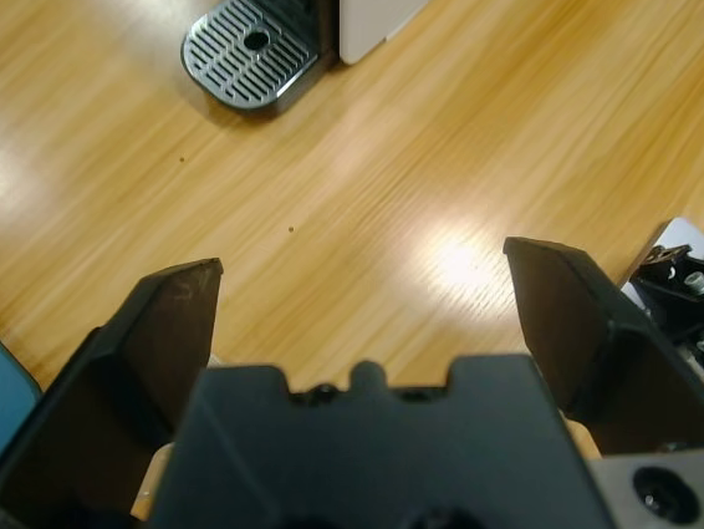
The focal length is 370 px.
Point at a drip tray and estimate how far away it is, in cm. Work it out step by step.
Position in the image: (241, 56)
Edge pixels: (198, 20), (294, 97)
Apparent size = √((294 - 198)² + (97 - 20)²) = 123 px
True size ≈ 8.8 cm
Depth = focal length × true size / apparent size = 370 × 8.8 / 123 = 26.5 cm
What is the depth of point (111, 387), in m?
0.074
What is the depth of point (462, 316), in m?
0.281
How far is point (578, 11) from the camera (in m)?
0.322
